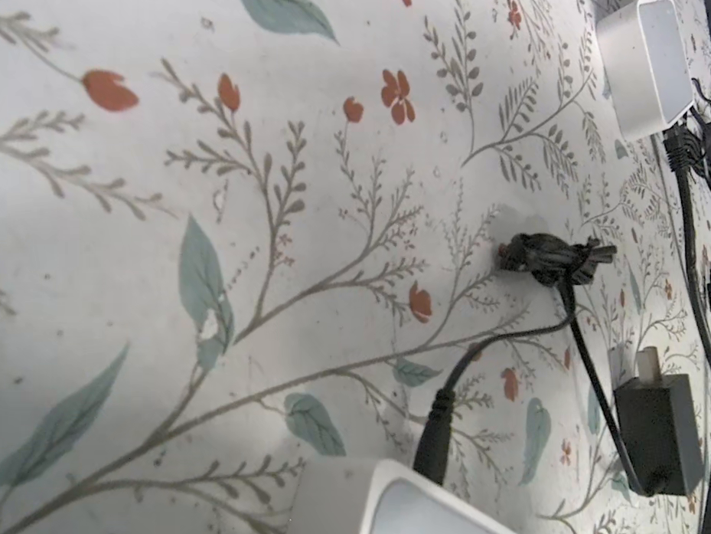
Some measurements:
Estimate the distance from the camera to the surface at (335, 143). The camera is 14.4 centimetres from the surface at (335, 143).
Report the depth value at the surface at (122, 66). Estimated at 10.3 centimetres.
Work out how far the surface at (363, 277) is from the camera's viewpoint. It's about 14.1 centimetres away.
